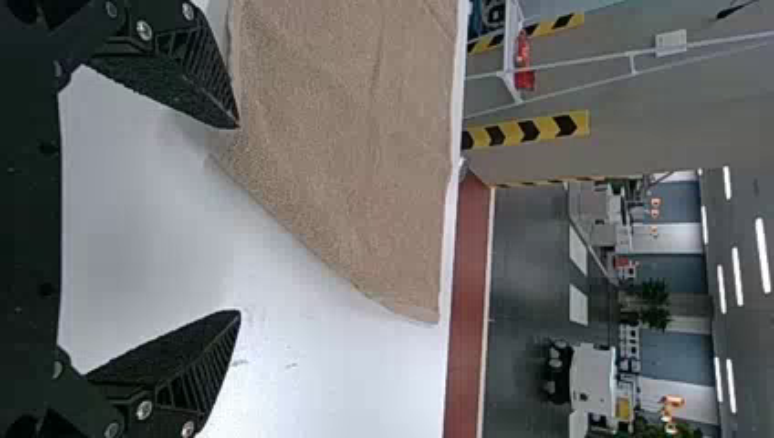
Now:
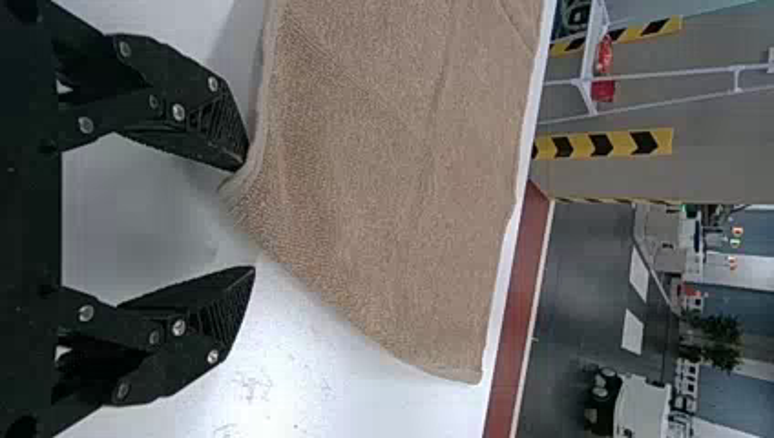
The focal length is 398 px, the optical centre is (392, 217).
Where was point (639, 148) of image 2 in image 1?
[562, 131]
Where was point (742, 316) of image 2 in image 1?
[667, 279]
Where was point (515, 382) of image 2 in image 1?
[477, 363]
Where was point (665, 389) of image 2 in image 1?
[610, 351]
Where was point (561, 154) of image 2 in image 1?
[495, 142]
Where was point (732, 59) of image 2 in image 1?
[627, 46]
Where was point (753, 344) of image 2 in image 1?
[680, 302]
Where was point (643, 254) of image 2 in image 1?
[579, 232]
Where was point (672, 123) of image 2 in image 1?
[587, 105]
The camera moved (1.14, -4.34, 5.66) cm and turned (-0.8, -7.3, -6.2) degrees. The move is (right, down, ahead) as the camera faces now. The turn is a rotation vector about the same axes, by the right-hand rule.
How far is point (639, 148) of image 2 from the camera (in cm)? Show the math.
In image 1: (562, 131)
Lens distortion: small
Without the rotation = (562, 131) rotated by (0.8, 7.3, 6.2) degrees = (636, 142)
Disparity in y = 142 - 148 = -6 px, too small to triangulate
Depth by eye ≈ 188.5 cm
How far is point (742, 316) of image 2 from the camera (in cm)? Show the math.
In image 1: (667, 279)
Lens distortion: small
Without the rotation = (667, 279) rotated by (0.8, 7.3, 6.2) degrees = (739, 315)
Disparity in x = 739 - 742 = -3 px, too small to triangulate
Depth by eye ≈ 1094.8 cm
